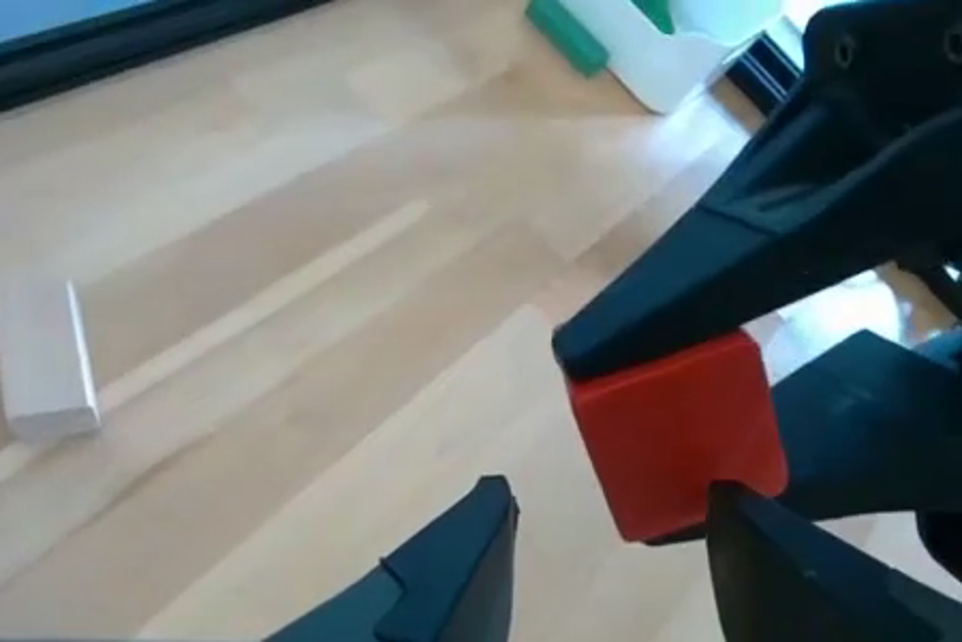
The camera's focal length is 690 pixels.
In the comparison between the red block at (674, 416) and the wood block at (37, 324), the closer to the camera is the red block.
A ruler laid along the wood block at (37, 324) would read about 67 millimetres.
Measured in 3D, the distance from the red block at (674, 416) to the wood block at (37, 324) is 291 millimetres.
